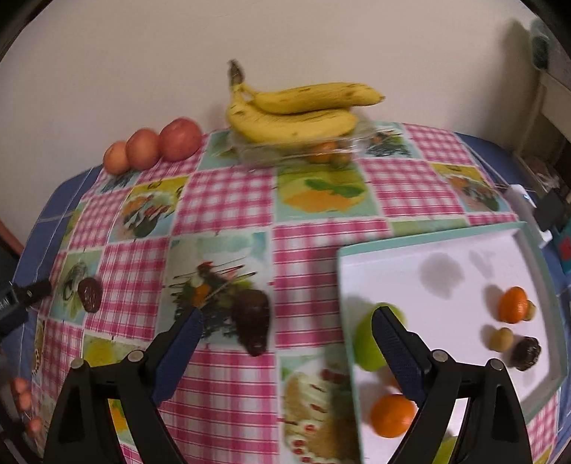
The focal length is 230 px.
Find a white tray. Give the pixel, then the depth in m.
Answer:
(473, 259), 0.191 m

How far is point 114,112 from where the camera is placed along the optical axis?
33.4 centimetres

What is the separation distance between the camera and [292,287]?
204 mm

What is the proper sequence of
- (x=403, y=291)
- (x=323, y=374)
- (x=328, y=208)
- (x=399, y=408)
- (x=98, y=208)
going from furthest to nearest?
(x=98, y=208)
(x=328, y=208)
(x=403, y=291)
(x=323, y=374)
(x=399, y=408)

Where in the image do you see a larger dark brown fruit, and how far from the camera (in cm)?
(253, 321), 16.2 cm

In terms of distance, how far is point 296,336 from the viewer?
177mm

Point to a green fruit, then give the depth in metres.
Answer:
(365, 344), 0.139 metres

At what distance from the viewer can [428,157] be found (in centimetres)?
31.0

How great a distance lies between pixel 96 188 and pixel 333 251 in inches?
18.84

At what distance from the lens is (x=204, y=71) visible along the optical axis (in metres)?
0.310

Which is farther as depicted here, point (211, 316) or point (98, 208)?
point (98, 208)

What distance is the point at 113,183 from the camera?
13.82 inches

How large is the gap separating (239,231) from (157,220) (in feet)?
0.397

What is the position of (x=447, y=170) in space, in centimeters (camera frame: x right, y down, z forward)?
(25.8, -10.2, 28.8)

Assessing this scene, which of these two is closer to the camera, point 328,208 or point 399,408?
point 399,408

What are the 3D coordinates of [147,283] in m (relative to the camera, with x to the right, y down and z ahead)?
(-0.154, 0.055, 0.217)

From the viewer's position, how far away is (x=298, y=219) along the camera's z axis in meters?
0.241

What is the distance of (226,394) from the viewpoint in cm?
15.0

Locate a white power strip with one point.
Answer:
[525, 202]

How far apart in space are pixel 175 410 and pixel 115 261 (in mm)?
200

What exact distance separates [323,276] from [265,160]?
0.165m
